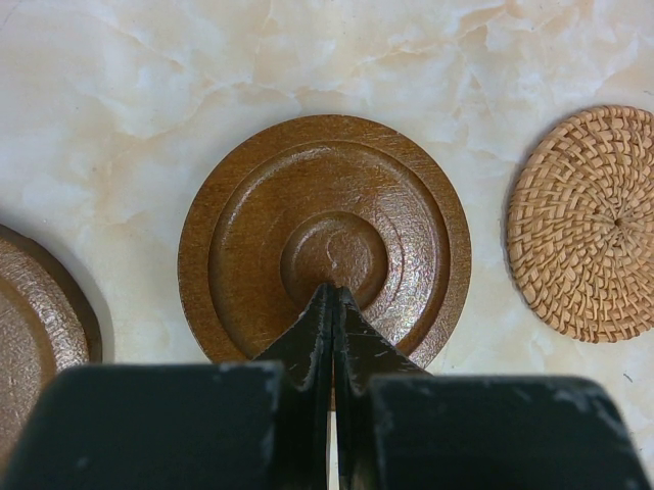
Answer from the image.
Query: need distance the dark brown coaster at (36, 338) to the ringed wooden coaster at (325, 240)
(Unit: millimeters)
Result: 101
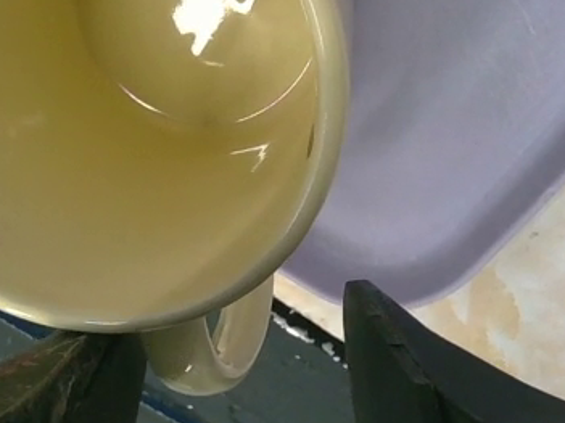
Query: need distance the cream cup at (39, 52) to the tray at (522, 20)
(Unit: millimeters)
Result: 120
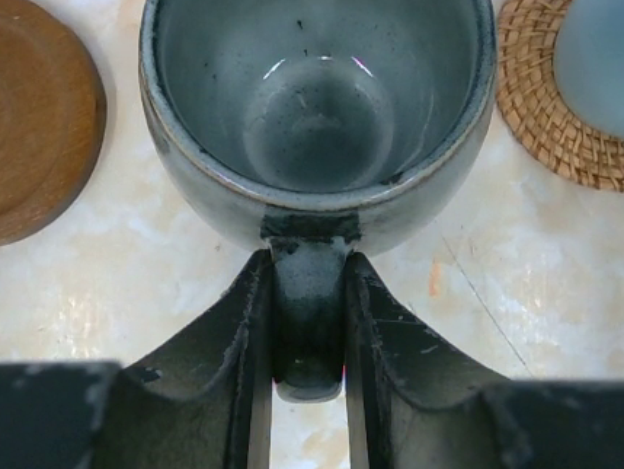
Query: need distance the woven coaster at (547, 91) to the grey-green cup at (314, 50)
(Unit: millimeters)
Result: 117
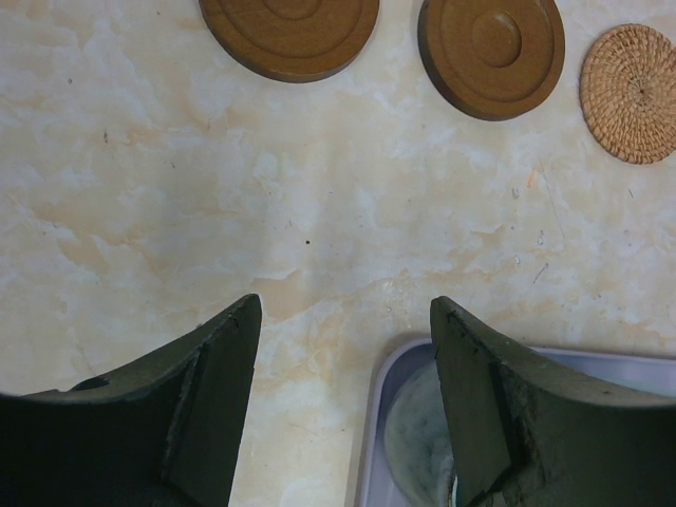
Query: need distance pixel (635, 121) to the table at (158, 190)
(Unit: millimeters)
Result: 345
